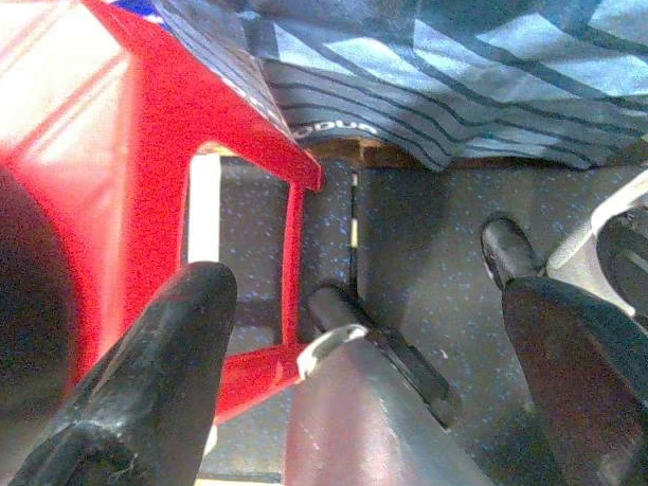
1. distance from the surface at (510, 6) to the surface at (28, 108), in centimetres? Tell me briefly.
Measured point to point, the surface at (510, 6) and the surface at (28, 108) are 30.2 centimetres apart.
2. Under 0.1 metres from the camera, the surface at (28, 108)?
No.
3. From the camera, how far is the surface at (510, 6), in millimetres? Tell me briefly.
The range from the camera to the surface at (510, 6) is 285 millimetres.
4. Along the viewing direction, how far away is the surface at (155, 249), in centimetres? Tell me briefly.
Relative to the camera, the surface at (155, 249) sits at a depth of 24.0 centimetres.
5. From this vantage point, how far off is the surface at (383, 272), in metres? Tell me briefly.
In camera coordinates, the surface at (383, 272) has a depth of 0.650 metres.
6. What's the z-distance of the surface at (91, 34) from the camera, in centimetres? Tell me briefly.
In this image, the depth of the surface at (91, 34) is roughly 23.0 centimetres.
